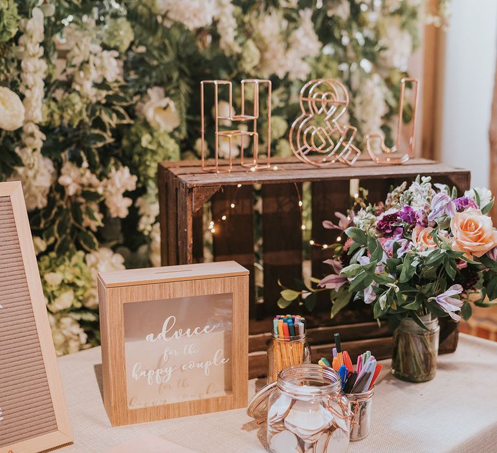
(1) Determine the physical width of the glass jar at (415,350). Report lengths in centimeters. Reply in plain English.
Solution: The estimated width of the glass jar at (415,350) is 7 cm.
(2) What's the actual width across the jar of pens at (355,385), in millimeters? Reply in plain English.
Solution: The jar of pens at (355,385) has a width of 53 mm.
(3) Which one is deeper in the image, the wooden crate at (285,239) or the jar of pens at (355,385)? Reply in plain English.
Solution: Of the jar of pens at (355,385) and the wooden crate at (285,239), the one farther from the camera is the wooden crate.
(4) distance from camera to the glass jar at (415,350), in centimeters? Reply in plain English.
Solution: The glass jar at (415,350) has a depth from the camera of 150 cm.
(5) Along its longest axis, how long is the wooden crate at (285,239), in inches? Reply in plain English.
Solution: The actual length of the wooden crate at (285,239) is close to 22 in.
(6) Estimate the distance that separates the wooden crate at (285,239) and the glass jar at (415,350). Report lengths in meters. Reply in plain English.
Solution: The wooden crate at (285,239) and the glass jar at (415,350) are 0.31 m apart.
